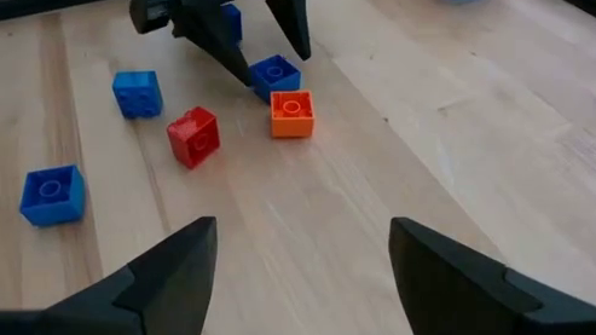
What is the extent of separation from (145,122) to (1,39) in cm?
21.9

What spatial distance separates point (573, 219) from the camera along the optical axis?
276 mm

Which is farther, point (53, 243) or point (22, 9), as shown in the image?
point (22, 9)

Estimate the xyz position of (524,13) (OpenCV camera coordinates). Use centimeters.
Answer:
(24.6, -16.8, 44.5)

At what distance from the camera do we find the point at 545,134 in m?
0.327

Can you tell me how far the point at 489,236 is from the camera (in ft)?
0.864

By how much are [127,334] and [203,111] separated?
239 millimetres

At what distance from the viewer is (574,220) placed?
0.276m

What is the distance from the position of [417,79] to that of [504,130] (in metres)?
0.084

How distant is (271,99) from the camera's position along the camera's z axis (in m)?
0.303

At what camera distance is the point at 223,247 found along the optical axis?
0.809 feet

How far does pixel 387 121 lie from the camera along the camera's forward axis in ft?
1.077

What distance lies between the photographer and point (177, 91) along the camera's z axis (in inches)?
13.37

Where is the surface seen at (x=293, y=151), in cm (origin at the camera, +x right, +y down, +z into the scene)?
(-0.5, -1.2, 30.1)

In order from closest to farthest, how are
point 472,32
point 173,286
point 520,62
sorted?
1. point 173,286
2. point 520,62
3. point 472,32

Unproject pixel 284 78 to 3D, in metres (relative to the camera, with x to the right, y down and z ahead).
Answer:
(-0.012, -0.073, 0.320)

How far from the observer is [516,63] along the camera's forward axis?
0.386 m

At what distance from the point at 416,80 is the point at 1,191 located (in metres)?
0.348

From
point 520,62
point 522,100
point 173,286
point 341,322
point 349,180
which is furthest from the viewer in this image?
point 520,62

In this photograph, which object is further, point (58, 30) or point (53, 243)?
point (58, 30)

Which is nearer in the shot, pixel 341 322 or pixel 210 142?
pixel 341 322

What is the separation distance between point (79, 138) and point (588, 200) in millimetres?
377

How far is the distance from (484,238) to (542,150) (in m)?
0.104
